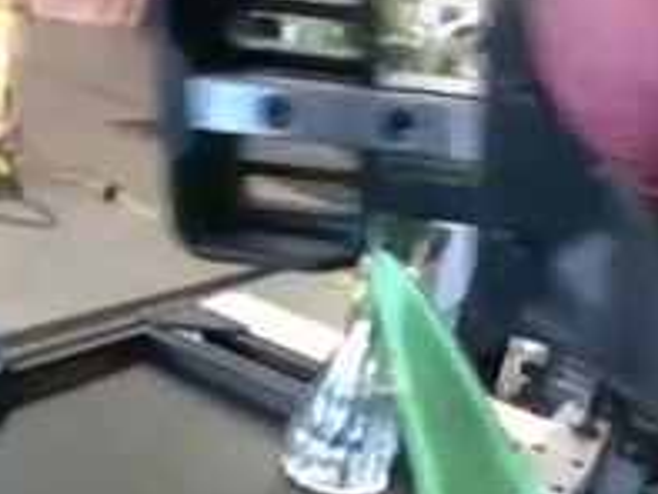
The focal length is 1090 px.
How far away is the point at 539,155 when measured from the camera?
5.90 inches

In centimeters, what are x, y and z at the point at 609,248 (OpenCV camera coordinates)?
(3.6, 0.0, 13.7)

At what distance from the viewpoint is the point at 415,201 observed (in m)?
0.177

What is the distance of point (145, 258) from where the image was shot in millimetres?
3837

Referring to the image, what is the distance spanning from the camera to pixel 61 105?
5.238 metres

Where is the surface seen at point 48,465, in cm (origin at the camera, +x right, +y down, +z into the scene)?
(-15.4, 12.6, 66.7)

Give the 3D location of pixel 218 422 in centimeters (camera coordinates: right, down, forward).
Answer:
(-7.1, 11.9, 76.6)

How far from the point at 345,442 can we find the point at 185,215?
0.521m

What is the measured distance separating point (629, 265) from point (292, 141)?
0.223 feet

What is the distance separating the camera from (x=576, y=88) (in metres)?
0.126

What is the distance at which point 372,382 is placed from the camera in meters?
0.700

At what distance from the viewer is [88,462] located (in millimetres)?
679

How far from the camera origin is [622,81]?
119 mm

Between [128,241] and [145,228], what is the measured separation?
6.89 inches

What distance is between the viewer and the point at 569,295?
147 millimetres
